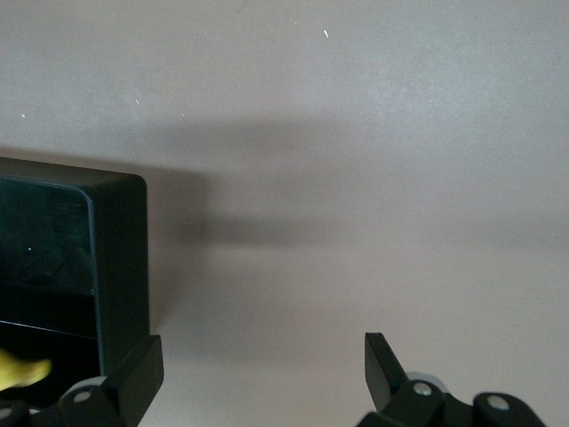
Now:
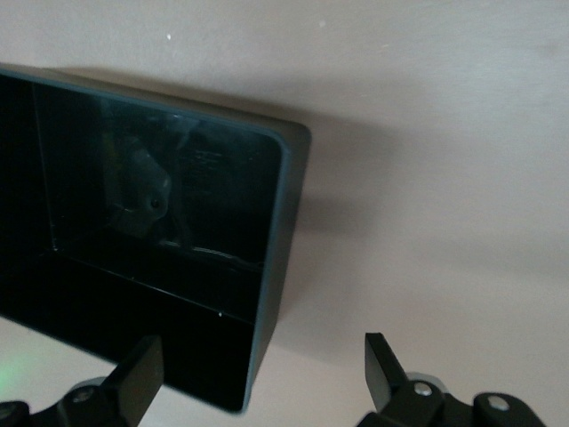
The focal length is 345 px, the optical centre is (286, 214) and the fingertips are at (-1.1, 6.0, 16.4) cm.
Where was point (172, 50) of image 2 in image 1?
[28, 126]
